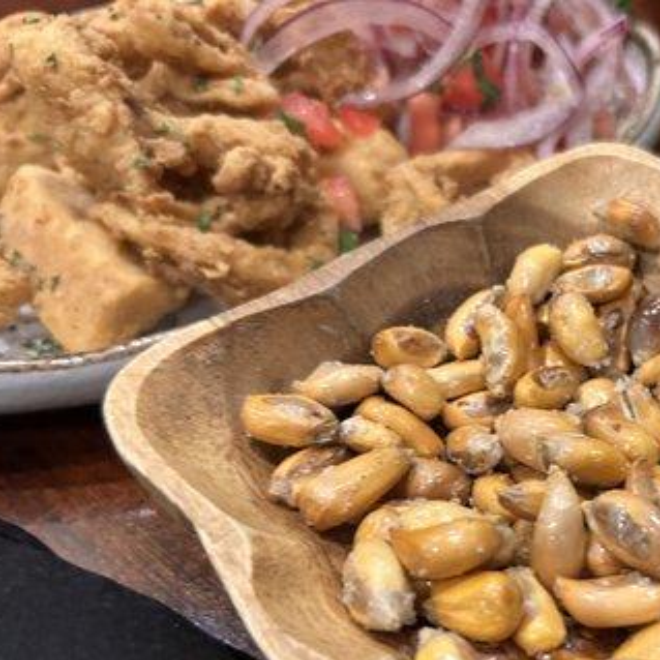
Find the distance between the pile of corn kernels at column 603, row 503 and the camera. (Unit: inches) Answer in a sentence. In camera coordinates, the pile of corn kernels at column 603, row 503 has a depth of 8.9 inches.
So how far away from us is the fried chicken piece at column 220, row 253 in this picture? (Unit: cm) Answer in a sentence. Measured from the camera, the fried chicken piece at column 220, row 253 is 28.1 centimeters away.
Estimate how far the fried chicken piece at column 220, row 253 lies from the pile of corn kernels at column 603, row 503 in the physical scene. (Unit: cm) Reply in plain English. Straight-line distance, the pile of corn kernels at column 603, row 503 to the fried chicken piece at column 220, row 253: 8.8 centimeters.
